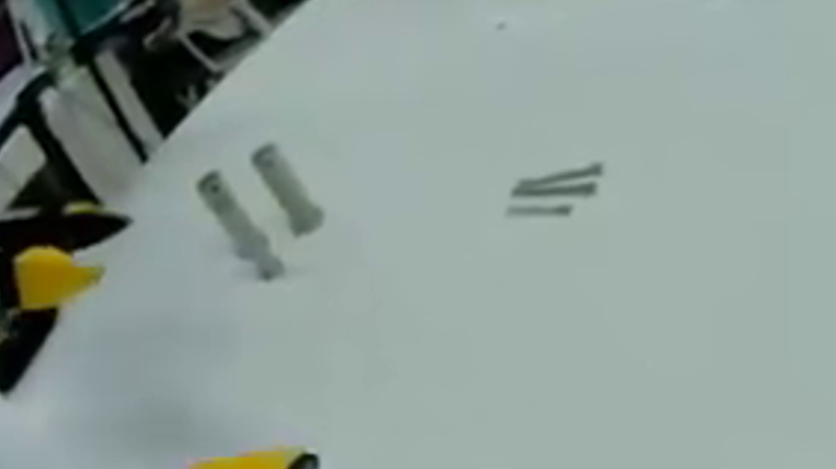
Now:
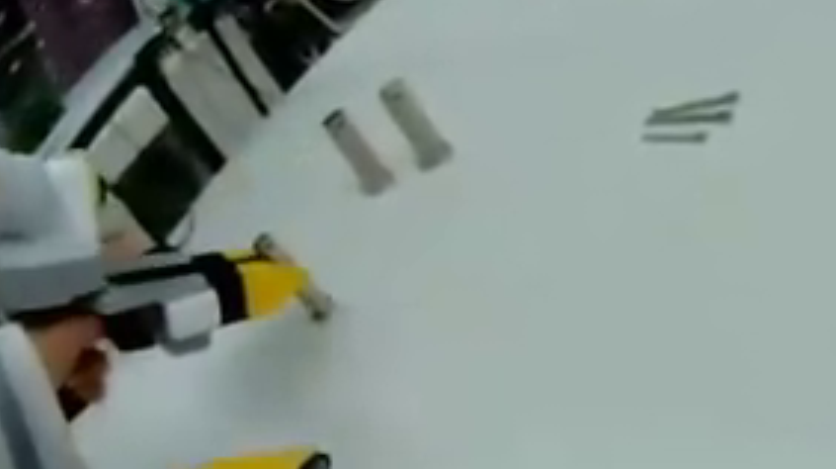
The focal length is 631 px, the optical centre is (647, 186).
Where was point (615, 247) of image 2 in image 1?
[483, 324]
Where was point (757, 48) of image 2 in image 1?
[623, 118]
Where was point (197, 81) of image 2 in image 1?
[75, 120]
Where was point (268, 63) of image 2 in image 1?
[146, 101]
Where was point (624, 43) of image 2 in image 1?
[492, 108]
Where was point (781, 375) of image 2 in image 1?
[649, 452]
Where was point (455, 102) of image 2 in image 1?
[325, 164]
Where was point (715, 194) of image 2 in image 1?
[580, 270]
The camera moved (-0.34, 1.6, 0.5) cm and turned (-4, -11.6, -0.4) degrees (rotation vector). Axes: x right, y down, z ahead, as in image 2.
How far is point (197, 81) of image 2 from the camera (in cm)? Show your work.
In image 1: (75, 120)
Lens distortion: too large to triangulate
Estimated depth ≈ 171.6 cm
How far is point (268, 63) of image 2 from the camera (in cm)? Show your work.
In image 1: (146, 101)
Lens distortion: too large to triangulate
Estimated depth ≈ 206.3 cm
